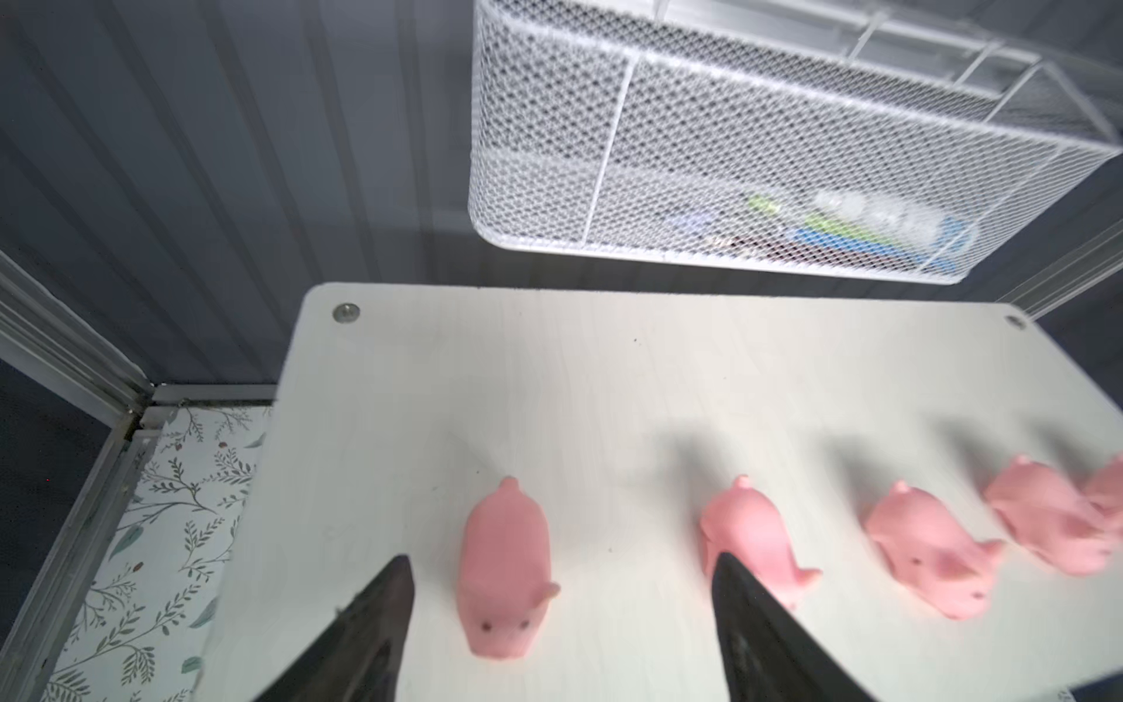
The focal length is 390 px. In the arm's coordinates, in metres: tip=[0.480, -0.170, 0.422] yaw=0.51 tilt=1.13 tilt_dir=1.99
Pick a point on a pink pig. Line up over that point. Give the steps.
Pink pig: at (505, 588)
Spot straight below the gripper: (539, 601)
Gap right in the image ~ -0.011 m
Gap up in the image ~ 0.004 m
Image right, in the arm's axes = (cos(yaw), sin(yaw)) = (cos(0.51), sin(0.51)) = (0.873, 0.488)
Image up, in the arm's axes = (-sin(yaw), cos(yaw)) = (-0.488, 0.873)
Move = gap right * image right + gap up * image up = -0.011 * (0.873, 0.488) + 0.004 * (-0.488, 0.873) = (-0.012, -0.002) m
Goal = tip + move = (0.480, -0.170) + (-0.012, -0.002) = (0.468, -0.172) m
Length of the move = sqrt((-0.012)**2 + (-0.002)**2) = 0.012 m
Lined up already (within 0.02 m)? 0.012 < 0.02, so yes
